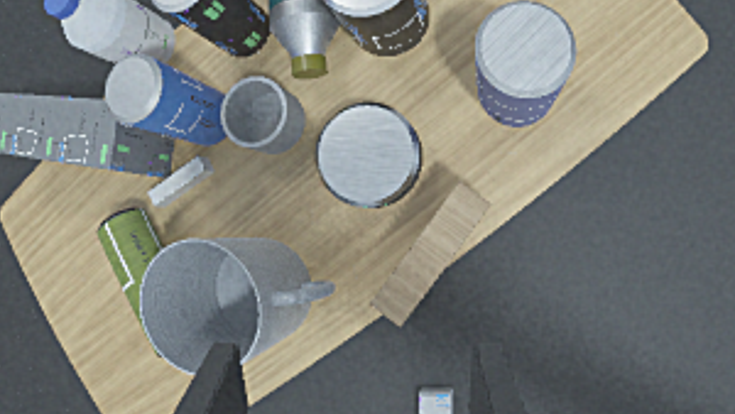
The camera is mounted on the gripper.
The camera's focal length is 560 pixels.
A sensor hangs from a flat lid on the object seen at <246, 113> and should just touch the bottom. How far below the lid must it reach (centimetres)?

4.4 cm

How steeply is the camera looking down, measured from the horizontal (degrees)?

78°

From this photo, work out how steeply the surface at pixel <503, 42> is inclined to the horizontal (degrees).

0°

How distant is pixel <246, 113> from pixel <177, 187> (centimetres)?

9.2 cm

